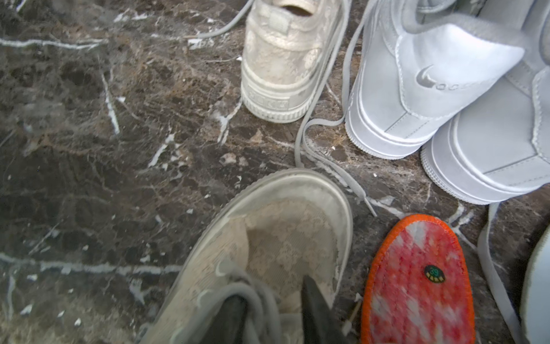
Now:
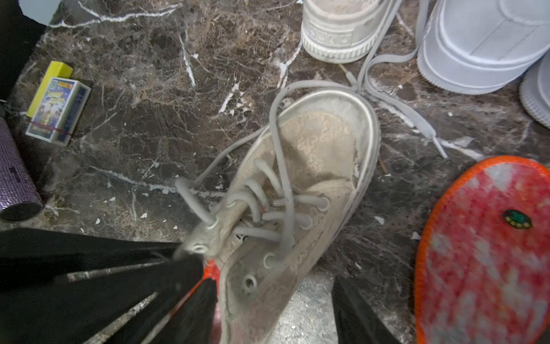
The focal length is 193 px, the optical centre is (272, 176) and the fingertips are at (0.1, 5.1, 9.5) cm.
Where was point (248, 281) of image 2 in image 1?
out of view
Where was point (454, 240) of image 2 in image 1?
[391, 301]
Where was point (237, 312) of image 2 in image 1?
out of view
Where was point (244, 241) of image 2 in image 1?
out of view
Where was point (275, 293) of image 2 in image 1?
out of view
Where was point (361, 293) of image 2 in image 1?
out of view
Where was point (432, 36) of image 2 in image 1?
[355, 111]
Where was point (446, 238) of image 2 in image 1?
[384, 300]
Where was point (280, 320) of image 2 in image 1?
out of view
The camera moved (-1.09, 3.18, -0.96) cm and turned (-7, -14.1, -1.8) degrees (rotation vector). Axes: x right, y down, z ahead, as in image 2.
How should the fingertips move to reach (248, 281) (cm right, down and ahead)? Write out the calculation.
Same point in image 1: out of view, so can't triangulate
Depth ≈ 11.2 cm
Right of the camera ≈ -1.3 cm
Down from the camera ≈ 5.7 cm
Offset = (right, down, depth) − fingertips = (-1.3, 5.7, 11.2) − (0.1, 5.1, 9.5) = (-1.4, 0.6, 1.7) cm
Between the fingers? maybe
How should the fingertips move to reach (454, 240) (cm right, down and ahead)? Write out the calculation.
Same point in image 1: (391, 301)
Lens distortion: small
Corrected for the turn = (391, 301) rotated by (7, 14.1, 1.8) degrees = (452, 296)
Disparity in y = 296 − 240 = 56 px
Pixels from centre = 296 − 176 = 120 px
Depth = (focal length × move down − pixels from centre × move ahead) ÷ disparity = (193 × 3.18 − 120 × (-0.96)) ÷ 56 = (613.74 − (-115.2)) ÷ 56 = 728.94 ÷ 56 = 13.0 cm
Right of the camera ≈ 12.4 cm
Down from the camera ≈ 4.0 cm
Offset = (right, down, depth) − fingertips = (12.4, 4.0, 13.0) − (0.1, 5.1, 9.5) = (12.3, -1.1, 3.5) cm
Between the fingers? no
